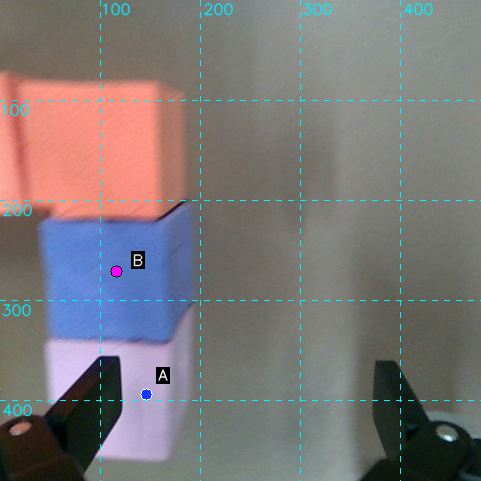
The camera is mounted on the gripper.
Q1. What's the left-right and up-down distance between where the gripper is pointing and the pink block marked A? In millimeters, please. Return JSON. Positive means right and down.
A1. {"right_mm": -51, "down_mm": 24}

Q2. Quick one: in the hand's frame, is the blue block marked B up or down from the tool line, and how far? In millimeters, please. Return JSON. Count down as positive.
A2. {"down_mm": -36}

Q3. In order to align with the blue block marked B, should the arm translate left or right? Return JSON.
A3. {"answer": "left"}

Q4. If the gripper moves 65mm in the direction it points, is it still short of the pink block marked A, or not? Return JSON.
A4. {"answer": false}

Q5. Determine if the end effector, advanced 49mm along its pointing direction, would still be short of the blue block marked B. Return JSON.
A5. {"answer": false}

